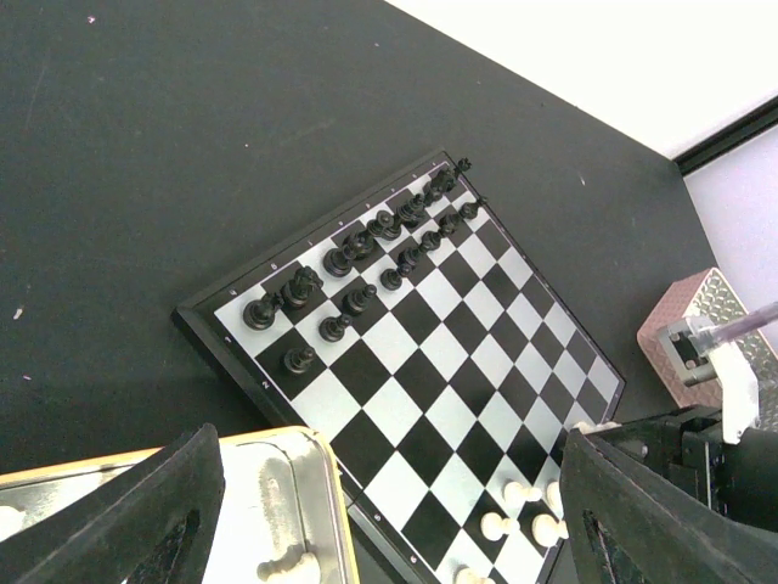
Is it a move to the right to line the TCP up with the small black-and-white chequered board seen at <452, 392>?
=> yes
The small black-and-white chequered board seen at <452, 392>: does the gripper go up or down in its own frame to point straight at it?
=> down
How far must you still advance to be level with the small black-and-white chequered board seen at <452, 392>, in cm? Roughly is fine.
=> 19 centimeters
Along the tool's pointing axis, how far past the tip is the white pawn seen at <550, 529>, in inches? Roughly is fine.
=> 6 inches
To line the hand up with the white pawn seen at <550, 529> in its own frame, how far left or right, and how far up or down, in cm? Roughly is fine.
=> 10 centimeters right; 20 centimeters down
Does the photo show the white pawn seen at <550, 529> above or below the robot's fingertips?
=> below
